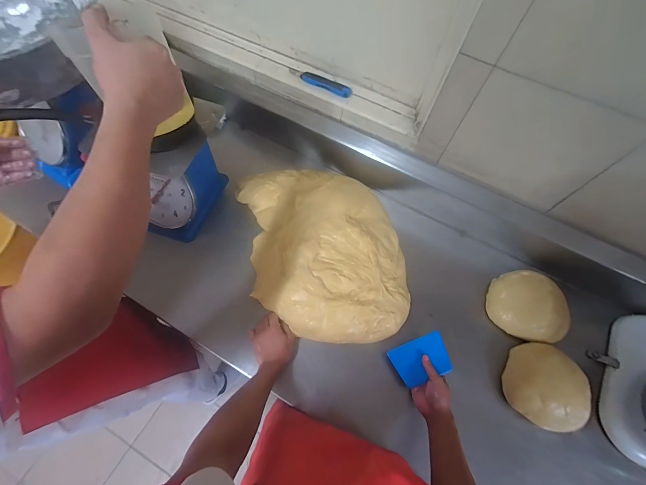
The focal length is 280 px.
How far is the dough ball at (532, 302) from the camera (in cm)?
73.2
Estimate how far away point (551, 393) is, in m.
0.61
